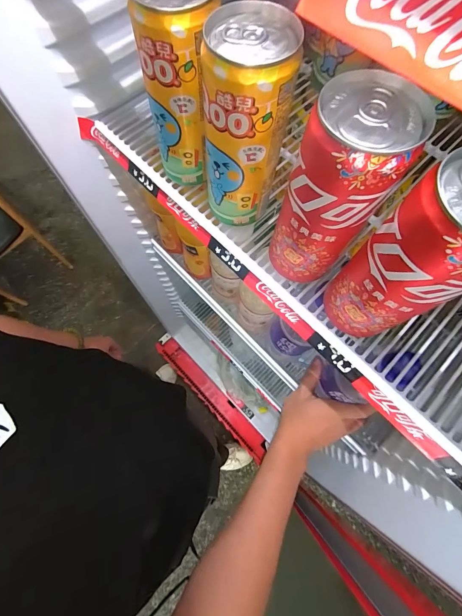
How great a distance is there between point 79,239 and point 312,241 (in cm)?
184.8

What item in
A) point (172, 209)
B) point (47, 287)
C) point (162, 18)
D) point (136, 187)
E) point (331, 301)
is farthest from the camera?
point (47, 287)

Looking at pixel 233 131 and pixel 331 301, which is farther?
pixel 331 301

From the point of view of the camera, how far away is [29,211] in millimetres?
1799

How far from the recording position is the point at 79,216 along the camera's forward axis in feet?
5.95

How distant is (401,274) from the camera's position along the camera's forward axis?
6.28 inches

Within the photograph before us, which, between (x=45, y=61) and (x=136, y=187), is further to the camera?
(x=136, y=187)

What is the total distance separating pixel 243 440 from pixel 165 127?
3.619ft

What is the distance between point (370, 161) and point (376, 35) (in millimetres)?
70

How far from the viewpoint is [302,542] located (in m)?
1.07

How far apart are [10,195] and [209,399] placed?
1.77 meters

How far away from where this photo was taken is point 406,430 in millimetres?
246

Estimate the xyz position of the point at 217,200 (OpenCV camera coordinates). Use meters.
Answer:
(-0.012, -0.093, 0.257)

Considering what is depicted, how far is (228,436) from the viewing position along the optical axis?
1454mm

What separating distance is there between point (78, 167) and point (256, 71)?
0.30 meters

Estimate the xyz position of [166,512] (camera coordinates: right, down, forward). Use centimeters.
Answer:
(-8.3, 25.8, 39.4)

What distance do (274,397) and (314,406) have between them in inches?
16.56

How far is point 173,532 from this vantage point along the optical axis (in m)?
0.40

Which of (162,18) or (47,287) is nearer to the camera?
(162,18)

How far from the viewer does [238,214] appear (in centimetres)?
26.5

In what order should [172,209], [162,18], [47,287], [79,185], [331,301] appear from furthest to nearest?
[47,287] → [79,185] → [172,209] → [331,301] → [162,18]

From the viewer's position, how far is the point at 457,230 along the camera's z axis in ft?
0.41

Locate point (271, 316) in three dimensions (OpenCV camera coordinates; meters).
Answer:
(0.055, 0.010, 0.422)
